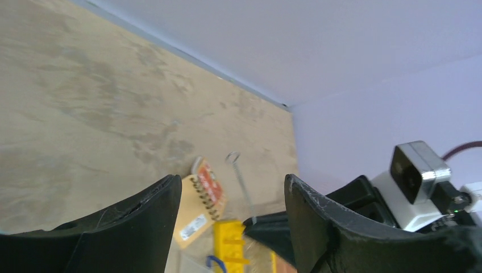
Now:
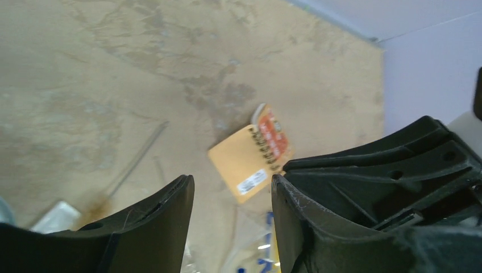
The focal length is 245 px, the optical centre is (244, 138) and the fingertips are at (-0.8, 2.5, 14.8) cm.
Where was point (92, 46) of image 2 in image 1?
[50, 107]
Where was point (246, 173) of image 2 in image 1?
[188, 218]
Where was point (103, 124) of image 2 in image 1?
[54, 178]
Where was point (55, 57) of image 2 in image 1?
[13, 116]
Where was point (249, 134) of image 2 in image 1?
[190, 183]
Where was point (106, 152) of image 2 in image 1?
[54, 205]
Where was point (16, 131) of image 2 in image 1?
out of view
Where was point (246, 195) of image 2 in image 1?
[188, 240]
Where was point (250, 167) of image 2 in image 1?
[192, 212]
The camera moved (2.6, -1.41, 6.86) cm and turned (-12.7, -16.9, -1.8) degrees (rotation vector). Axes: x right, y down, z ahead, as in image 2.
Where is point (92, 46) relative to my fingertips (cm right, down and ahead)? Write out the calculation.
Match in image 1: (50, 107)
Lens distortion: small
Corrected for the turn = (50, 107) rotated by (12.7, 16.9, 1.8) degrees = (143, 54)
Disparity in x = 143 - 92 = 51 px
Pixels from centre = 143 - 244 = -101 px
Depth = (focal length · move right - pixels from centre · move ahead) / disparity = (245 · 2.6 - (-101) · 6.86) / 51 = (637 - (-692.86)) / 51 = 1329.86 / 51 = 26.1 cm
Right of the camera ≈ -16.5 cm
Down from the camera ≈ -10.0 cm
Offset = (right, down, depth) - fingertips = (-16.5, -10.0, 26.1) - (-0.8, 2.5, 14.8) = (-15.7, -12.5, 11.3) cm
If I closed now, would that point be between the fingertips? no
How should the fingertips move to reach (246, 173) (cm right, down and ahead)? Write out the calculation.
Match in image 1: (188, 218)
Lens distortion: small, but the parallax is too slight for a reliable depth
Depth ≈ 37.8 cm
Right of the camera = (x - centre x) · depth / focal length = (246 - 244) · 37.8 / 245 = 0.3 cm
Down from the camera = (y - centre y) · depth / focal length = (173 - 138) · 37.8 / 245 = 5.4 cm
Offset = (right, down, depth) - fingertips = (0.3, 5.4, 37.8) - (-0.8, 2.5, 14.8) = (1.1, 2.9, 23.0) cm
If I closed now, would that point be between the fingertips? no
